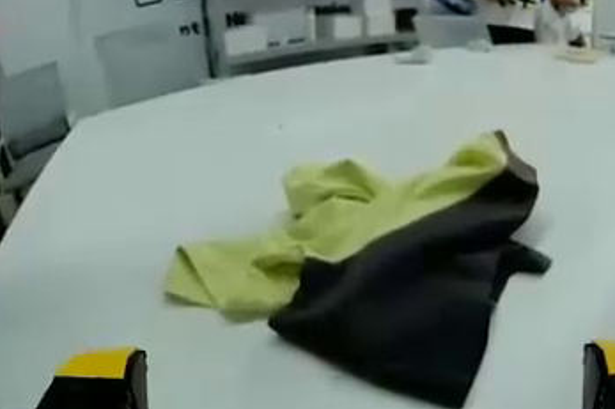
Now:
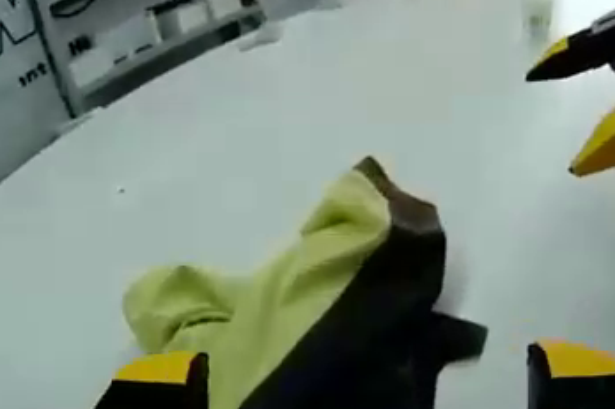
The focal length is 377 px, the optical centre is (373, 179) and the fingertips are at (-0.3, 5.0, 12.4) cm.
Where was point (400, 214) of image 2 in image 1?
[513, 163]
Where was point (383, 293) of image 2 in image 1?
[488, 206]
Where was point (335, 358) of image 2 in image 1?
[445, 232]
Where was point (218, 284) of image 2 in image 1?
[370, 177]
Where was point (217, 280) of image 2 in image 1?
[369, 175]
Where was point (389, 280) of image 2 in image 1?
[494, 200]
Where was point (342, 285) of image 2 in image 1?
[461, 196]
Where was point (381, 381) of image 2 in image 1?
[471, 259]
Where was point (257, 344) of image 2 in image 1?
[387, 216]
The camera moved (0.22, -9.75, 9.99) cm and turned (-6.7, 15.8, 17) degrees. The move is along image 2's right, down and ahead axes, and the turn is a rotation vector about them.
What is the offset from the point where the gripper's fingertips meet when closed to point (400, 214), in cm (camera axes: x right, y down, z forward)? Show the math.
In image 1: (513, 163)
Lens distortion: small
With the camera's turn undone = (513, 163) rotated by (6.7, -15.8, -17) degrees = (389, 97)
Parallax in y = 97 - 214 = -117 px
Pixels from centre = 97 - 179 = -82 px
Depth = (focal length * move down - pixels from centre * move ahead) / parallax = (377 * (-9.75) - (-82) * 9.99) / (-117) = (-3675.75 - (-819.18)) / (-117) = -2856.57 / (-117) = 24.4 cm
Right of the camera = (x - centre x) * depth / focal length = (400 - 373) * 24.4 / 377 = 1.7 cm
Down from the camera = (y - centre y) * depth / focal length = (214 - 179) * 24.4 / 377 = 2.3 cm
Offset = (right, down, depth) - fingertips = (1.7, 2.3, 24.4) - (-0.3, 5.0, 12.4) = (2.0, -2.7, 12.0) cm
Would the fingertips close on that exact spot? no
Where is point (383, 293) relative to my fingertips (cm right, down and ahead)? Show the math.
In image 1: (488, 206)
Lens distortion: small
With the camera's turn undone = (488, 206) rotated by (6.7, -15.8, -17) degrees = (378, 144)
Parallax in y = 144 - 293 = -149 px
Pixels from centre = 144 - 179 = -35 px
Depth = (focal length * move down - pixels from centre * move ahead) / parallax = (377 * (-9.75) - (-35) * 9.99) / (-149) = (-3675.75 - (-349.65)) / (-149) = -3326.1 / (-149) = 22.3 cm
Right of the camera ~ 0.6 cm
Down from the camera ~ 6.9 cm
Offset = (right, down, depth) - fingertips = (0.6, 6.9, 22.3) - (-0.3, 5.0, 12.4) = (0.9, 1.9, 9.9) cm
Would the fingertips close on that exact spot? no
